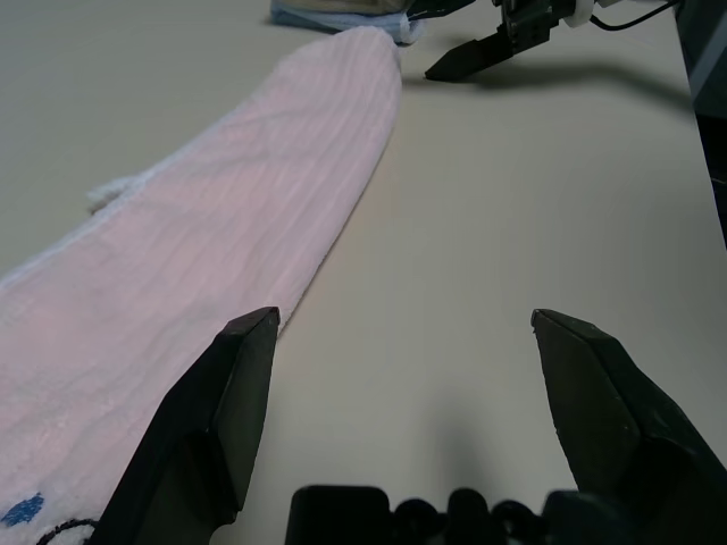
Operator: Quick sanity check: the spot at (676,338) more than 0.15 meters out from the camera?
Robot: yes
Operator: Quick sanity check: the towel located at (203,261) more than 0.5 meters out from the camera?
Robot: no
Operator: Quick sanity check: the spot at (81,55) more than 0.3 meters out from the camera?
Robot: yes
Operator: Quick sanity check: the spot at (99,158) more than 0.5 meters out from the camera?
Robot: no
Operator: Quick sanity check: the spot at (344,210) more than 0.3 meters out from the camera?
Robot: no
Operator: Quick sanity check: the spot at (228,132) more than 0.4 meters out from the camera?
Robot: no
